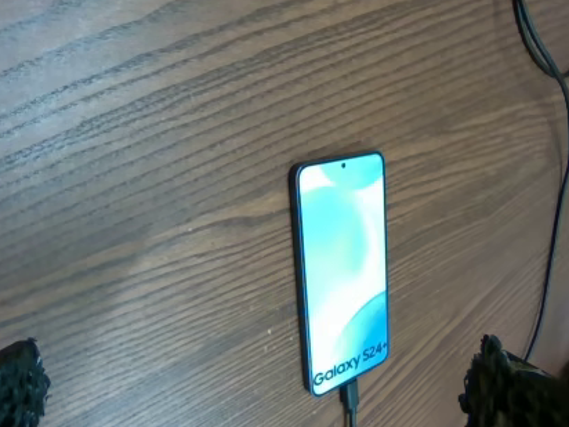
1. Need depth of the spot at pixel column 126, row 183 from the camera.
Maybe 0.212 meters.
2. Quick one: depth of the spot at pixel column 473, row 333?
0.427 meters.
3. Which is nearest the camera out of the spot at pixel column 62, row 21 and the spot at pixel column 434, row 268?
The spot at pixel column 62, row 21 is closer to the camera.
4. As seen in the photo, which lies farther from the camera: the spot at pixel column 94, row 424 or the spot at pixel column 357, row 141?
It's the spot at pixel column 357, row 141.
